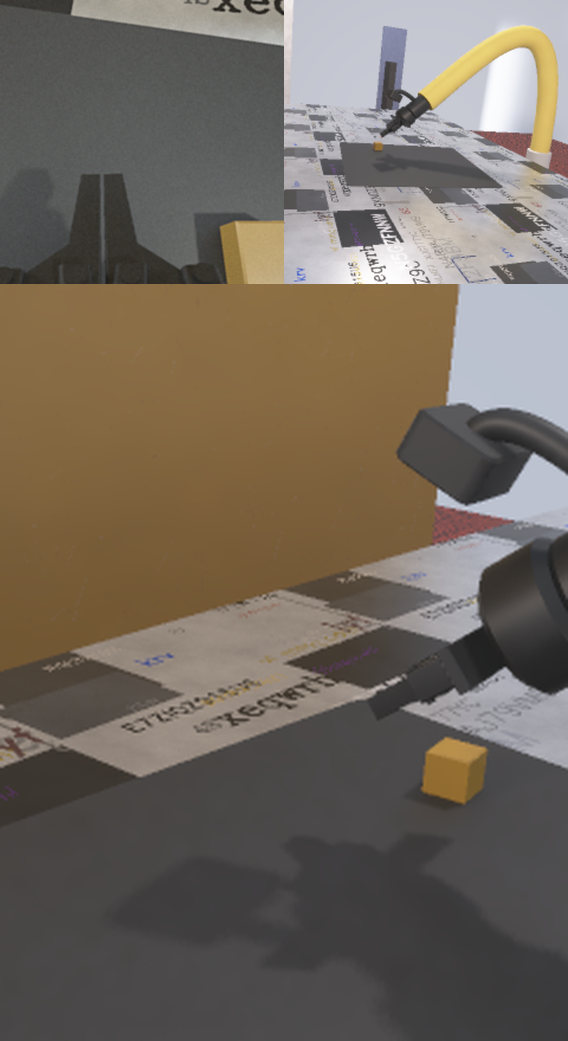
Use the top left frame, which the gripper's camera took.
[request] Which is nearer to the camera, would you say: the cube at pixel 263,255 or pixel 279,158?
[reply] cube at pixel 263,255
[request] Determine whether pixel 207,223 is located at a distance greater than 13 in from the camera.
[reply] No.
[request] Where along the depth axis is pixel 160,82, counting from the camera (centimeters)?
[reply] 19.3
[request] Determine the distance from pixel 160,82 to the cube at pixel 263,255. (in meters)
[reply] 0.096
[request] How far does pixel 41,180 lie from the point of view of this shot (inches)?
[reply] 6.7
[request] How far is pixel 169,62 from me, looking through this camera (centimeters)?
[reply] 19.8
